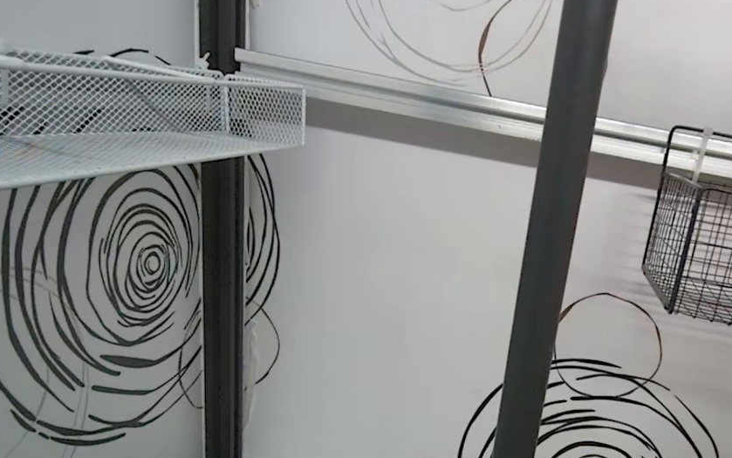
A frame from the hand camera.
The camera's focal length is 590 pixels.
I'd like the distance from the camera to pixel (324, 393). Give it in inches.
27.8 inches.

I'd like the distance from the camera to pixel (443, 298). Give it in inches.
25.3 inches.

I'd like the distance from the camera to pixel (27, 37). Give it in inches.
18.1 inches.

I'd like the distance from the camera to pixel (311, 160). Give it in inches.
26.2 inches.

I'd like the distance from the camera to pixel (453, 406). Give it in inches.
25.9 inches.

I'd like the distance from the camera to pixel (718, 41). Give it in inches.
20.0 inches.

